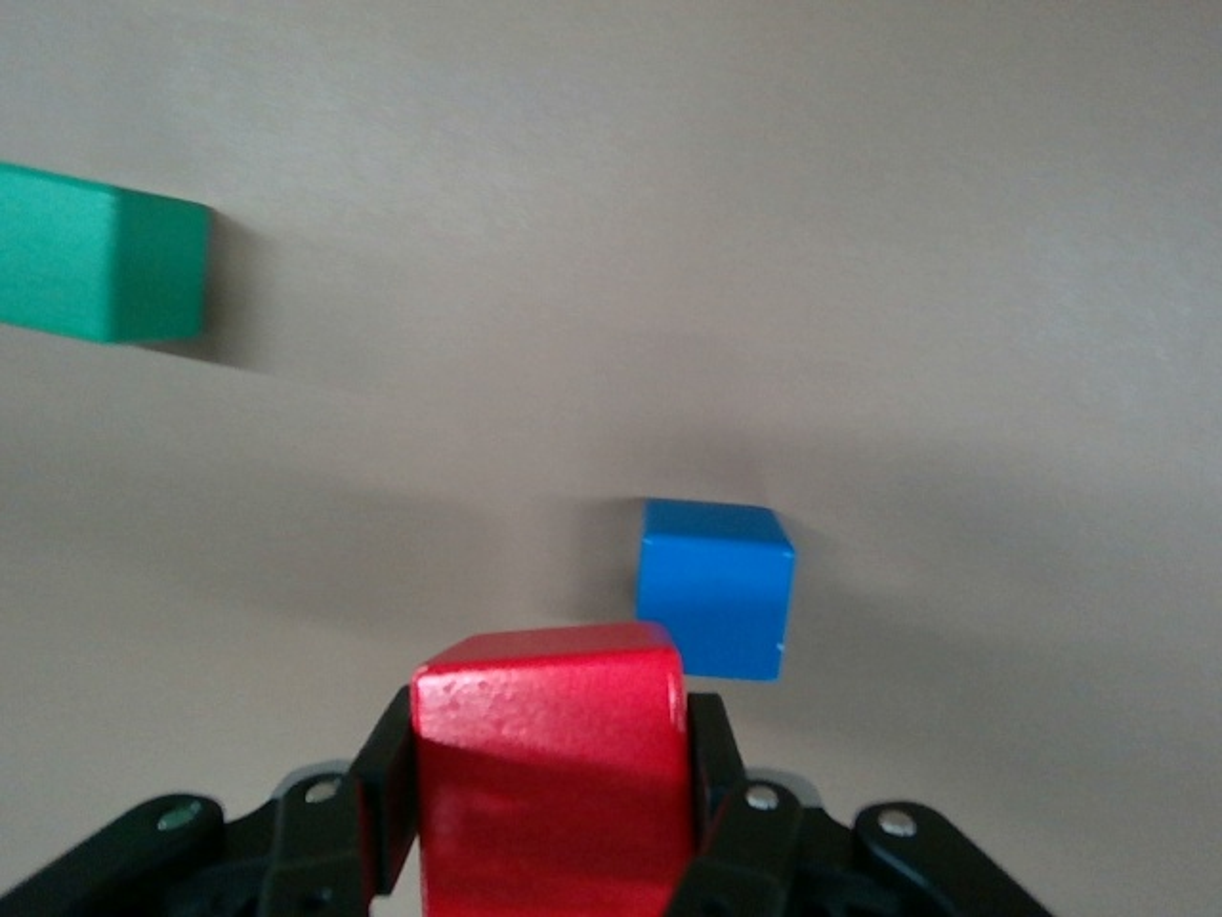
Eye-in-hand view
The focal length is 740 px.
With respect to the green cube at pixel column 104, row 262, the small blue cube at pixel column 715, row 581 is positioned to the right in the frame.
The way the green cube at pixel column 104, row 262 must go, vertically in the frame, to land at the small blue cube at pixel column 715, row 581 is down.
